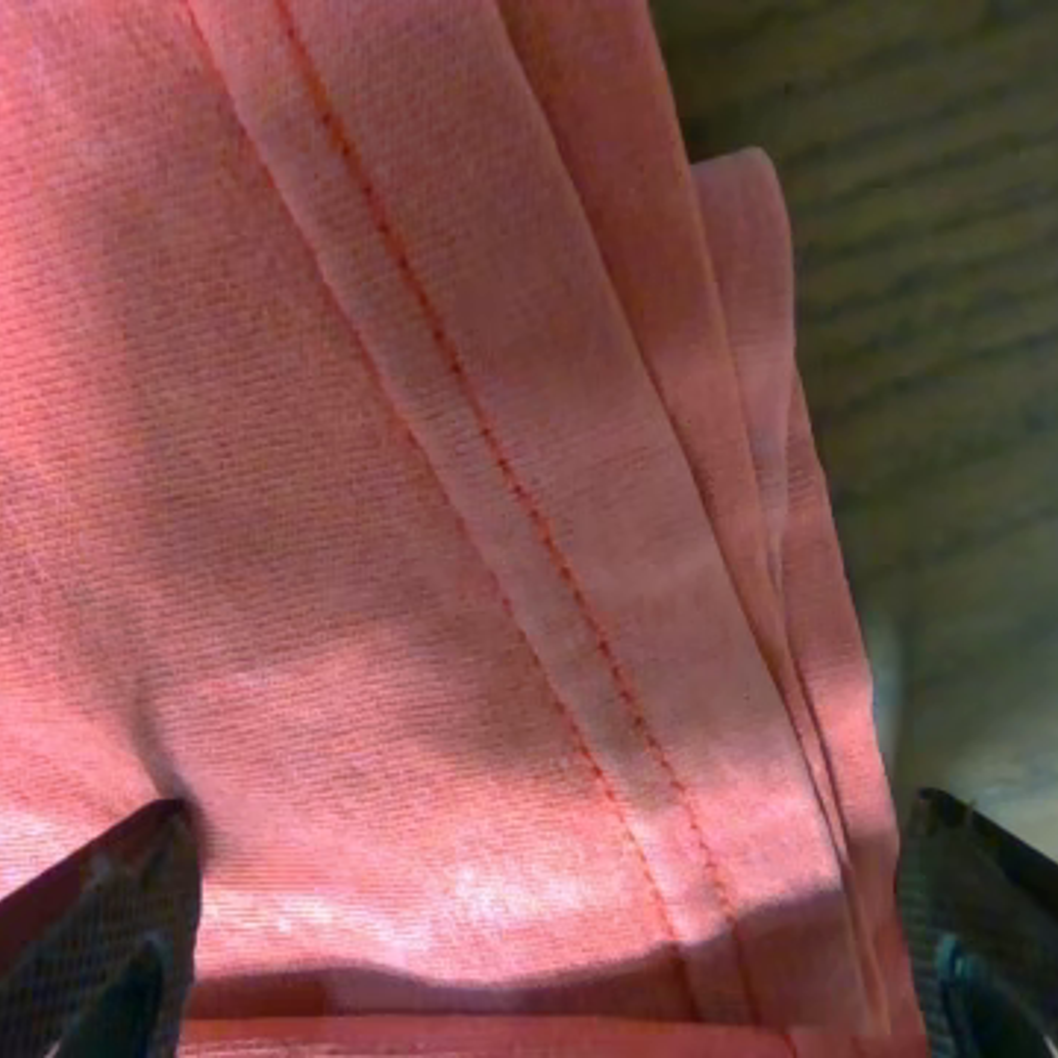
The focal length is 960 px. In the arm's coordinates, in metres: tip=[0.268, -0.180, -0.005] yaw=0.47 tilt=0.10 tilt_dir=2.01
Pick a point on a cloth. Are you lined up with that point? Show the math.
Cloth: pixel (213, 465)
Where the gripper would land: (539, 875)
Gap right in the image ≈ -0.026 m
Gap up in the image ≈ 0.044 m
Image right, in the arm's axes = (cos(yaw), sin(yaw)) = (cos(0.47), sin(0.47)) = (0.892, 0.453)
Image up, in the arm's axes = (-sin(yaw), cos(yaw)) = (-0.453, 0.892)
Move = gap right · image right + gap up · image up = -0.026 · (0.892, 0.453) + 0.044 · (-0.453, 0.892) = (-0.043, 0.027) m
New position = tip + move = (0.268, -0.180) + (-0.043, 0.027) = (0.225, -0.153) m
Distance to move = √((-0.043)² + 0.027²) = 0.051 m
Lined up (within 0.02 m)? 0.051 ≥ 0.02, so no
